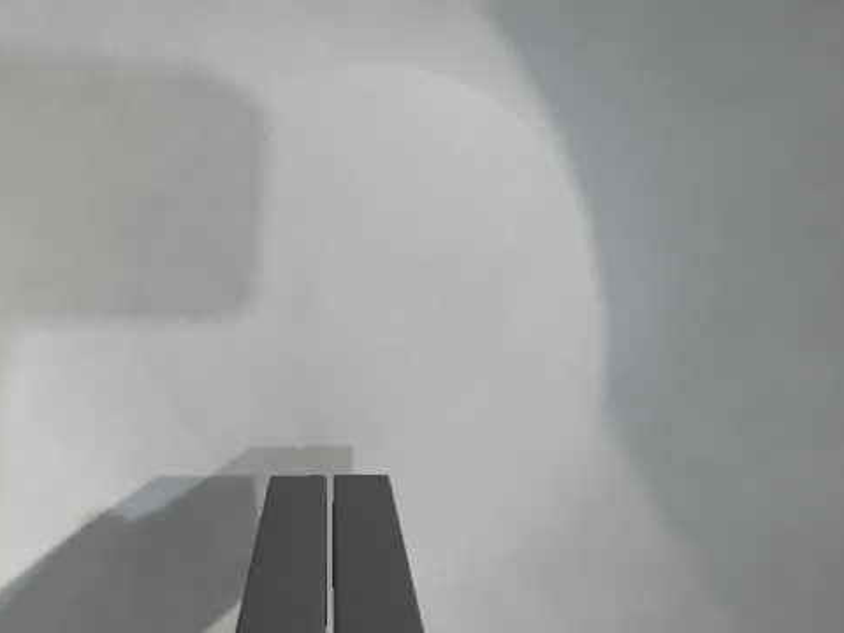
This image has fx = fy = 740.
the bowl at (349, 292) depth value (m) ... 0.122
horizontal and vertical TCP correction for the bowl (m; use signs: + is left and down) ... [-0.003, -0.034]
which closer to hand, the point at (364, 236) or the point at (665, 196) ... point at (364, 236)
jaw tip to the point at (549, 146) distance (m) ... 0.070
